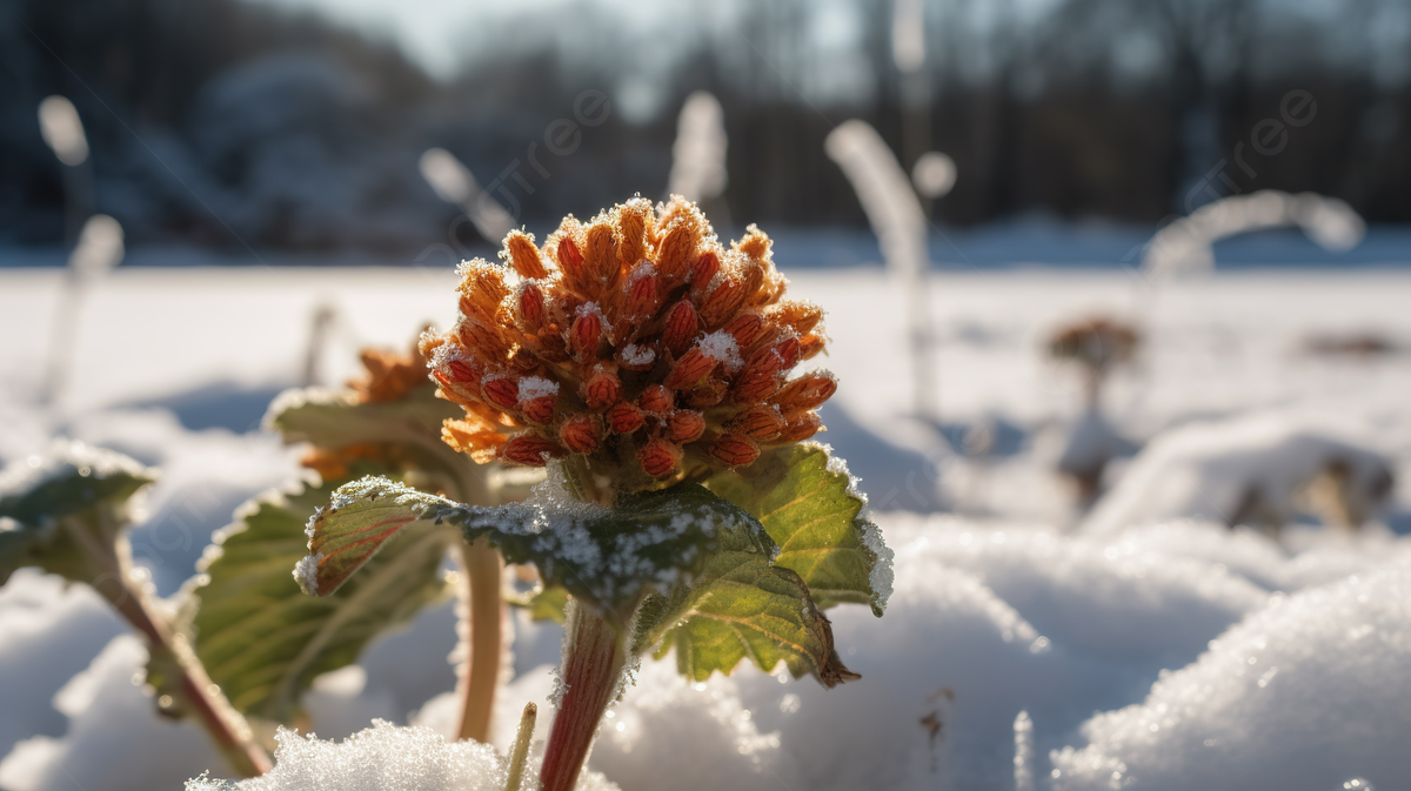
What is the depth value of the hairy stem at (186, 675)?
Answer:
172 mm
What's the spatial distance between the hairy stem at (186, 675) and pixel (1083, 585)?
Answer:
155 mm
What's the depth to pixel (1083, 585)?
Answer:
210 mm
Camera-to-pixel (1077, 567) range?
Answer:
214 mm
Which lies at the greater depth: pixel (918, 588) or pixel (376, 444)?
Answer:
pixel (918, 588)
